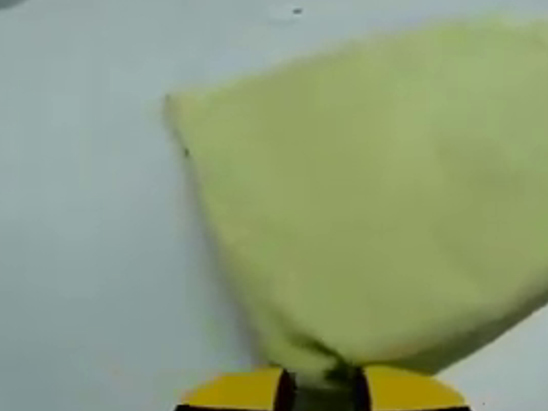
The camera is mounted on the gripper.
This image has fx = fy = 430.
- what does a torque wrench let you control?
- How tightly a fastener is turned
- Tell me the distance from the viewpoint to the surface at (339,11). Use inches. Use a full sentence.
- In this image, the depth of the surface at (339,11) is roughly 15.0 inches.
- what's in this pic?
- A wrist or gripper camera view of a pale yellow-green piece of cloth on a whitish surface, with yellow and black gripper fingers at the bottom edge.
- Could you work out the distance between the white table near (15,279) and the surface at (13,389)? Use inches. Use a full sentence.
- The actual distance between the white table near (15,279) and the surface at (13,389) is close to 2.3 inches.
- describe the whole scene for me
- A pale yellow-green cloth lies across a plain whitish surface and runs off the right side of the frame. At the bottom, a gripper with yellow and black fingers is at the cloth's lower edge, where the fabric bunches up. The image is blurry and there's little else around apart from a small dark speck near the top.
